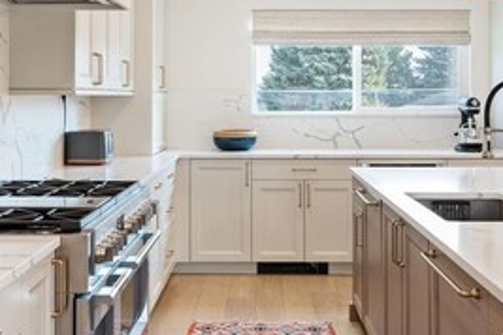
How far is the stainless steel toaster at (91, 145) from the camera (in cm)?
384.8
